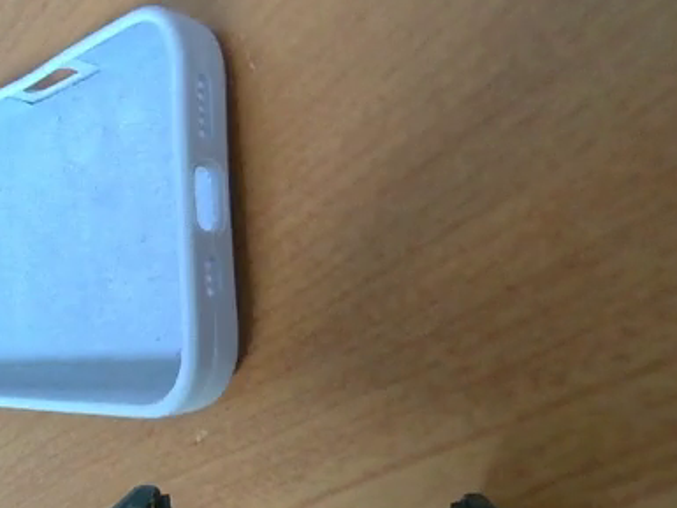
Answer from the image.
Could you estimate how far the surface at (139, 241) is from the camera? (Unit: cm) approximately 13.9 cm
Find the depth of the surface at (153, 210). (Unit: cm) approximately 13.6 cm
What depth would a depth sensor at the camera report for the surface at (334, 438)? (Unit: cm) approximately 11.3 cm
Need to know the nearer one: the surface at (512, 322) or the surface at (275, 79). the surface at (512, 322)
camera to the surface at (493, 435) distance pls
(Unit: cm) approximately 9.6 cm
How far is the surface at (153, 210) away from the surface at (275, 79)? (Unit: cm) approximately 3.7 cm
